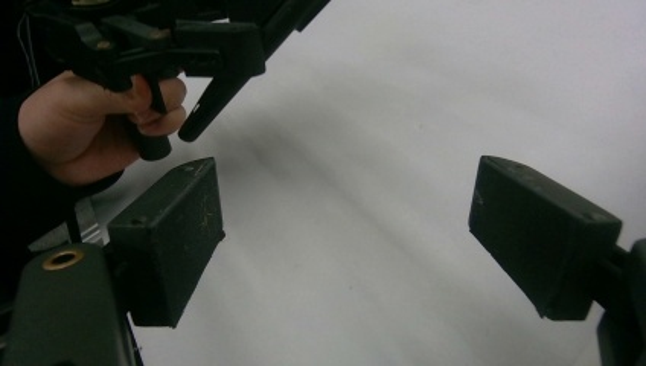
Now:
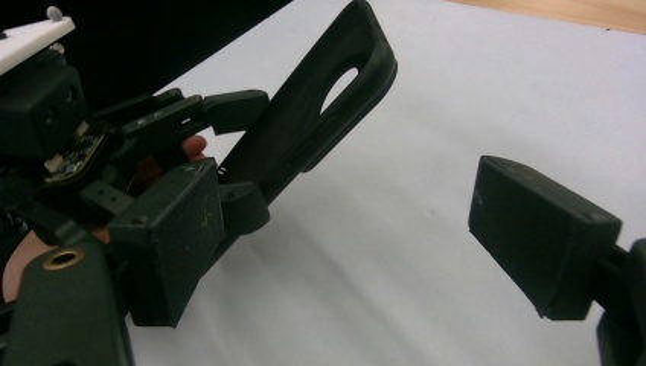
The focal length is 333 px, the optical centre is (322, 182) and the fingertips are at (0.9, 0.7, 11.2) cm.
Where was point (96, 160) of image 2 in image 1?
[120, 3]
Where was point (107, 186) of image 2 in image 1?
[133, 21]
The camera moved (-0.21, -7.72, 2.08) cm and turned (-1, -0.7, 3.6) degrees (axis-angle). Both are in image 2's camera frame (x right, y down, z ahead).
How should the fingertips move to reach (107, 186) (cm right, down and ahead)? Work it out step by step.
In image 1: (133, 21)
Lens distortion: small
Corrected for the turn = (133, 21) rotated by (1, 0.7, -3.6) degrees = (127, 27)
Shift in y = 27 − 186 = -159 px
Pixels from centre = 27 − 182 = -155 px
Depth = (focal length × move down − pixels from centre × move ahead) / shift = (333 × (-7.72) − (-155) × 2.08) / (-159) = (-2570.76 − (-322.4)) / (-159) = -2248.36 / (-159) = 14.1 cm
Right of the camera = (x − centre x) × depth / focal length = (107 − 322) × 14.1 / 333 = -9.1 cm
Down from the camera = (y − centre y) × depth / focal length = (186 − 182) × 14.1 / 333 = 0.2 cm
From the fingertips = (right, down, depth) − fingertips = (-9.1, 0.2, 14.1) − (0.9, 0.7, 11.2) = (-10.0, -0.5, 2.9) cm
If I closed now, would that point be between the fingertips? no
